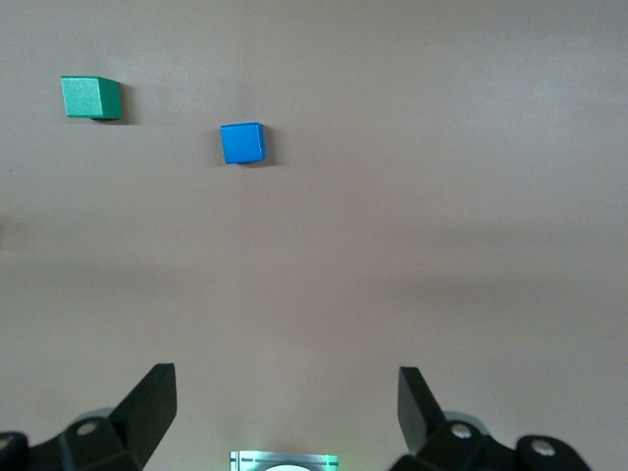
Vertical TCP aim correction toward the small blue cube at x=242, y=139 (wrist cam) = up
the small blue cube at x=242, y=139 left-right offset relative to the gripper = left by 0.082 metres
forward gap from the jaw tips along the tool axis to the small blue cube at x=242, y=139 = 0.352 metres
